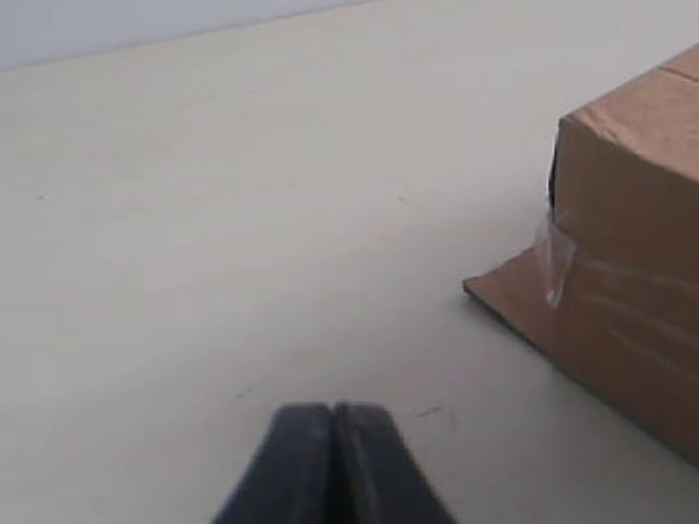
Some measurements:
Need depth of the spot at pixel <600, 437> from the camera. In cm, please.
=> 33.9 centimeters
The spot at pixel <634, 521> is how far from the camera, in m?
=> 0.311 meters
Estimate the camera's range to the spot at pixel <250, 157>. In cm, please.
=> 51.6 centimeters
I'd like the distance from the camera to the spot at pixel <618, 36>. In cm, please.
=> 57.0 centimeters
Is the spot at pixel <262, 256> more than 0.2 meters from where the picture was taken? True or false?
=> true
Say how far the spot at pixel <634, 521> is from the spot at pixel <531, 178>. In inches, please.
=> 7.7 inches
